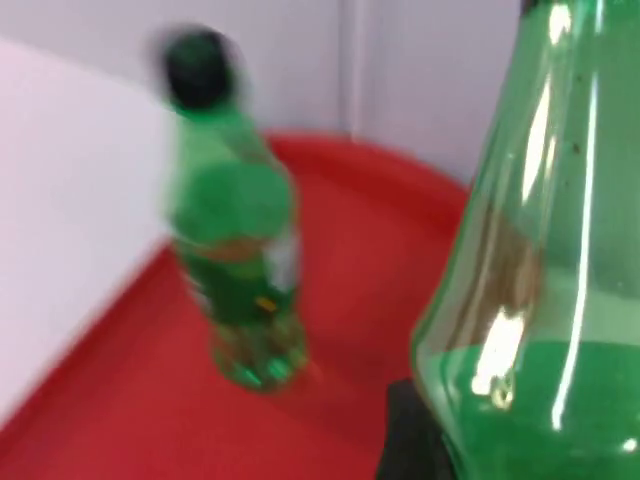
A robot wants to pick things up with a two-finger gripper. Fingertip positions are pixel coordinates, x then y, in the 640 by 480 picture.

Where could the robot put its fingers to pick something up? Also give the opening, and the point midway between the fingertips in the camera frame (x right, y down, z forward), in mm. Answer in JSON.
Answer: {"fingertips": [[146, 145], [273, 126]], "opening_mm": 50, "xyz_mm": [-43, -48, 241]}

